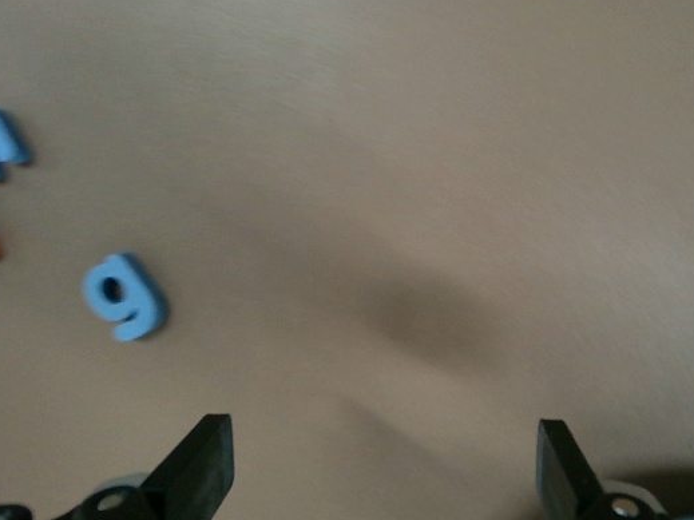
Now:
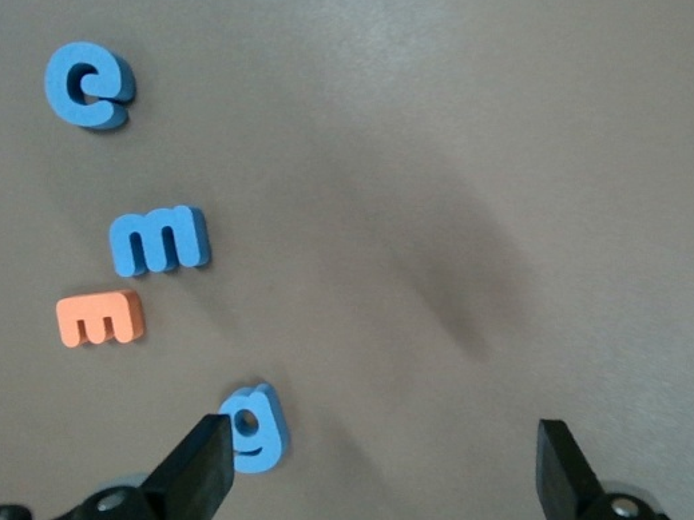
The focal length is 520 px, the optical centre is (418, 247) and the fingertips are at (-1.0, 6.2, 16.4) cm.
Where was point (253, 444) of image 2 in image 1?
[126, 310]
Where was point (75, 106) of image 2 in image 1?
out of view
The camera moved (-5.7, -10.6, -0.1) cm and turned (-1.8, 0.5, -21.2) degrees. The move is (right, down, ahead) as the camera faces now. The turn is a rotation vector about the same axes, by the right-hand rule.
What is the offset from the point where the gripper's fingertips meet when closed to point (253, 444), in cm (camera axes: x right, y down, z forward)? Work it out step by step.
Same point in image 1: (126, 310)
Lens distortion: small
With the camera's turn undone = (126, 310) rotated by (1.8, -0.5, 21.2) degrees = (120, 183)
Disparity in y = 183 - 444 = -261 px
Pixels from centre = 183 - 247 = -64 px
Depth = (focal length × move down - pixels from centre × move ahead) / disparity = (520 × (-10.6) - (-64) × (-0.1)) / (-261) = (-5512 - 6.4) / (-261) = -5518.4 / (-261) = 21.1 cm
Right of the camera = (x - centre x) × depth / focal length = (253 - 418) × 21.1 / 520 = -6.7 cm
Down from the camera = (y - centre y) × depth / focal length = (444 - 247) × 21.1 / 520 = 8.0 cm
Offset = (right, down, depth) - fingertips = (-6.7, 8.0, 21.1) - (-1.0, 6.2, 16.4) = (-5.7, 1.8, 4.7) cm
Would closing now pinch that exact spot? no
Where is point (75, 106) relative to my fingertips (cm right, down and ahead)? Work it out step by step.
Same point in image 1: out of view, so can't triangulate
Depth ≈ 19.9 cm
Right of the camera ≈ -13.3 cm
Down from the camera ≈ -5.5 cm
Offset = (right, down, depth) - fingertips = (-13.3, -5.5, 19.9) - (-1.0, 6.2, 16.4) = (-12.3, -11.7, 3.5) cm
Would closing now pinch that exact spot? no
